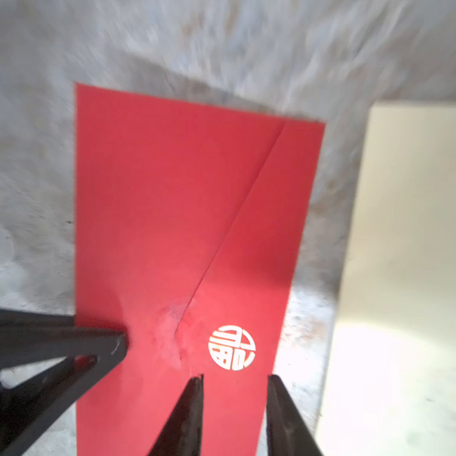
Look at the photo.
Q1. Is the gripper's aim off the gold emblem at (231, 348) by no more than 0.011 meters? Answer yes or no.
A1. No.

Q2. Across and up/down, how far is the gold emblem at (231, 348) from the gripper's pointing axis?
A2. 0.3 centimeters right / 2.4 centimeters down.

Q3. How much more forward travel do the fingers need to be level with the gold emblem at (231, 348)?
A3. 4.1 centimeters.

